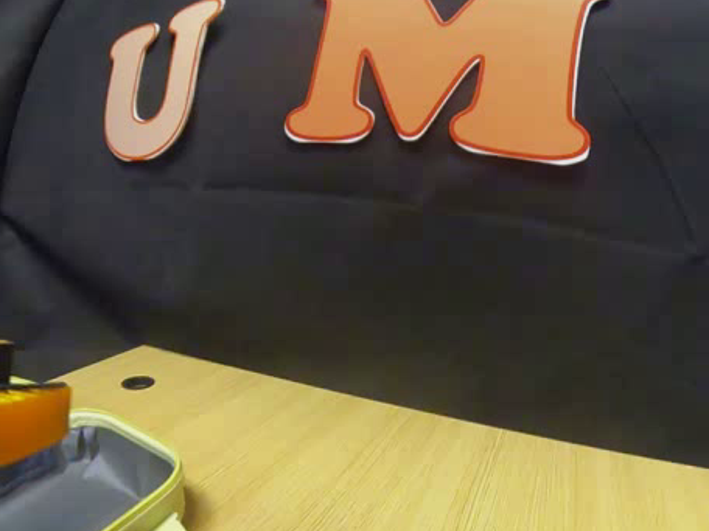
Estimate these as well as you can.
The distance between the lens and the spot at (437, 368) is 59 centimetres.
The camera is separated from the spot at (328, 183) by 59 centimetres.
The vector from the spot at (437, 368) to the spot at (72, 522) has a length of 45 centimetres.
The estimated depth of the spot at (674, 402) from the camera is 46 centimetres.
The camera's distance to the spot at (265, 118) comes out to 62 centimetres.
Between the spot at (72, 522) and the spot at (642, 115), the one lying at greater depth is the spot at (642, 115).
Measured from the camera, the spot at (498, 466) is 48 centimetres away.
